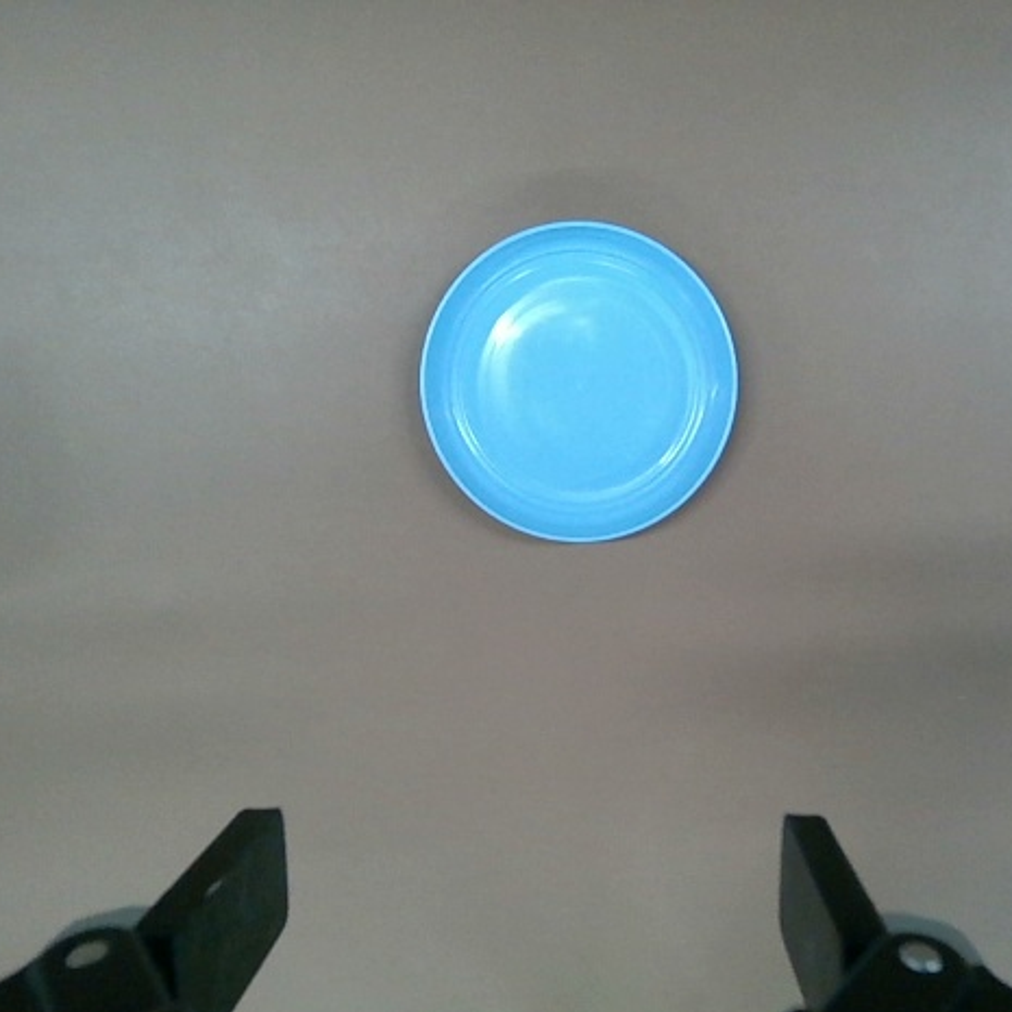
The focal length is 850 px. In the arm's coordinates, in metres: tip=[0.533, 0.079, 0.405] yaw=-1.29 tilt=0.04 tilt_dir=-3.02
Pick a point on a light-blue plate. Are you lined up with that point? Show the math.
Light-blue plate: pixel (579, 364)
Spot straight below the gripper: (578, 529)
Offset right in the image ≈ 0.003 m
Offset up in the image ≈ 0.104 m
Image right, in the arm's axes = (cos(yaw), sin(yaw)) = (cos(-1.29), sin(-1.29)) = (0.277, -0.961)
Image up, in the arm's axes = (-sin(yaw), cos(yaw)) = (0.961, 0.277)
Move = offset right × image right + offset up × image up = 0.003 × (0.277, -0.961) + 0.104 × (0.961, 0.277) = (0.101, 0.026) m
Goal = tip + move = (0.533, 0.079) + (0.101, 0.026) = (0.634, 0.105) m
Length of the move = √(0.101² + 0.026²) = 0.104 m
Lined up (within 0.02 m)? 0.104 ≥ 0.02, so no
